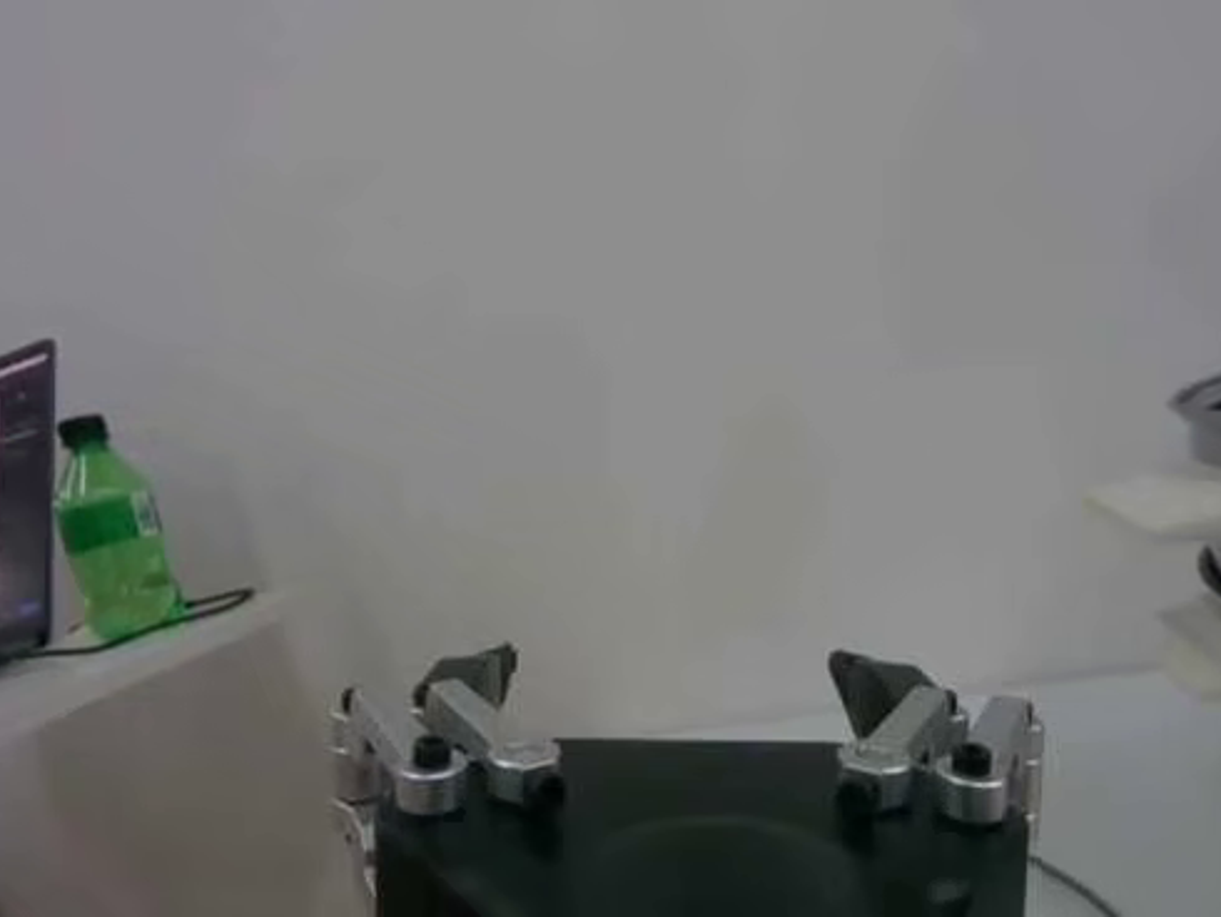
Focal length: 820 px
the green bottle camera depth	0.595 m
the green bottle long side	0.163 m
